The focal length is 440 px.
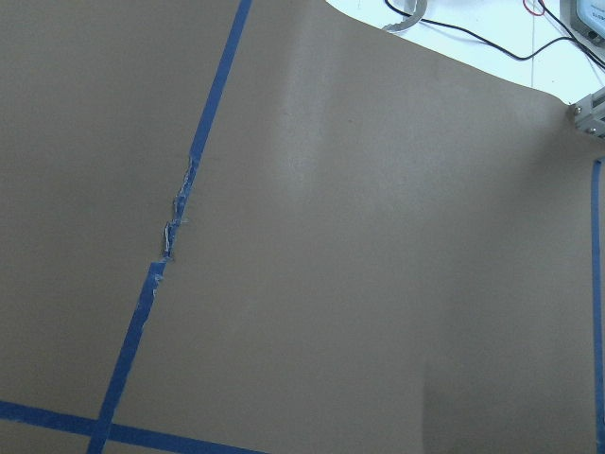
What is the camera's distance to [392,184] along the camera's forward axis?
0.393m

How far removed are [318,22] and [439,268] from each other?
258 millimetres

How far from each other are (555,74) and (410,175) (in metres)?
0.421

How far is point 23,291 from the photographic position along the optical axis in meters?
0.292

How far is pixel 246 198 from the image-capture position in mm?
352

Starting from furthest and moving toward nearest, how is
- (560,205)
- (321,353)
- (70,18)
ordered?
1. (560,205)
2. (70,18)
3. (321,353)

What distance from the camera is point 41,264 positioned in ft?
0.982

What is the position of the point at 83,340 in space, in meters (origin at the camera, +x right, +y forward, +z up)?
(-0.146, 0.293, -0.074)

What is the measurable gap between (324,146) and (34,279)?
24.4 cm

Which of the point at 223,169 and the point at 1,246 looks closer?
the point at 1,246

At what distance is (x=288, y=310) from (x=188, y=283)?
0.254ft

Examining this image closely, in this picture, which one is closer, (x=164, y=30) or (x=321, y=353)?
(x=321, y=353)

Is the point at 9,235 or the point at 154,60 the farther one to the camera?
the point at 154,60

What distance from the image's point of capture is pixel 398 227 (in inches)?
15.05

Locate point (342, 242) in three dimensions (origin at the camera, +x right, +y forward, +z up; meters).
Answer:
(0.033, 0.364, -0.011)

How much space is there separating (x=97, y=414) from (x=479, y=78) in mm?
457

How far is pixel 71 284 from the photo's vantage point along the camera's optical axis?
30.1 centimetres

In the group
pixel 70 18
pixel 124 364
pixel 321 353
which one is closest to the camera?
pixel 124 364

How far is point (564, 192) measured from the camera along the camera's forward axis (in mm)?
447

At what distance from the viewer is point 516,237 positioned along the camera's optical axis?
16.29 inches

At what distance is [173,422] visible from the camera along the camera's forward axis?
293 millimetres

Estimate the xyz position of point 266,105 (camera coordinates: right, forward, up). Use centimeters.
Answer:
(-3.2, 38.1, 10.8)

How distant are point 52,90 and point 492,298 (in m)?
0.399
